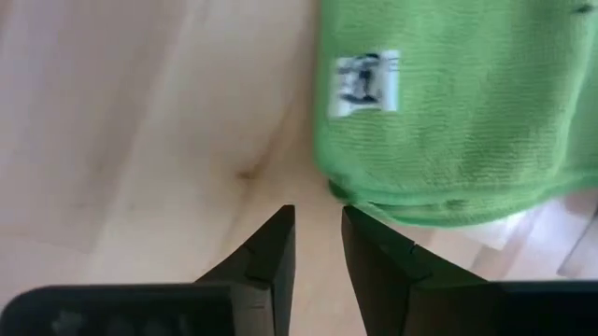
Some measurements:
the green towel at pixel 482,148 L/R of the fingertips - right
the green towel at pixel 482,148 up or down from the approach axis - up
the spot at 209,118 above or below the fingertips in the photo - above
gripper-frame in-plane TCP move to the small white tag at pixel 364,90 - right 0.013 m, up 0.044 m
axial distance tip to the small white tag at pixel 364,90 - 0.012 m
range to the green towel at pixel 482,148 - 0.115 m
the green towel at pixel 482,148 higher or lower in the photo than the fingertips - higher
